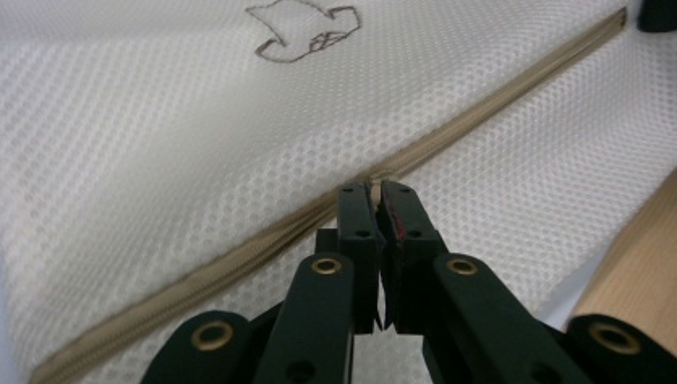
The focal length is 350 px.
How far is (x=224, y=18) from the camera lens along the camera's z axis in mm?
204

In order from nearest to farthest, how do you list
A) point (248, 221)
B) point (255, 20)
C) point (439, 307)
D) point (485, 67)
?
point (439, 307)
point (248, 221)
point (485, 67)
point (255, 20)

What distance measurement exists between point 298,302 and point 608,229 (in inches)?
6.21

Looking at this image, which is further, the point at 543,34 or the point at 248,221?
the point at 543,34

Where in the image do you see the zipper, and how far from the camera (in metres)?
[238,261], 0.098 metres

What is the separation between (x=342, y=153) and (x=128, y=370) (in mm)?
83

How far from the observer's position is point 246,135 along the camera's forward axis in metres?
0.150

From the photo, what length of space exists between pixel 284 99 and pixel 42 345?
0.411 feet

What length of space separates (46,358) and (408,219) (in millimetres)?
91

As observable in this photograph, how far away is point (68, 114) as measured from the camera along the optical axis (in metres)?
0.147

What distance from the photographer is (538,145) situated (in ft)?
0.535

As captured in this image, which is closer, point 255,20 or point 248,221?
point 248,221

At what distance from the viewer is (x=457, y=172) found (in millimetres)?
144

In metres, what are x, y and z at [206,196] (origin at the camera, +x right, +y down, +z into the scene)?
(-0.041, 0.002, 0.109)

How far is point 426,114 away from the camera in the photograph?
13.2cm

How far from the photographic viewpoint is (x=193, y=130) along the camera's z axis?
161 mm

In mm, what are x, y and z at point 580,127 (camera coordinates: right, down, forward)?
(119, -32, 171)

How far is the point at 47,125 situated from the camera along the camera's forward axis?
13.9 centimetres
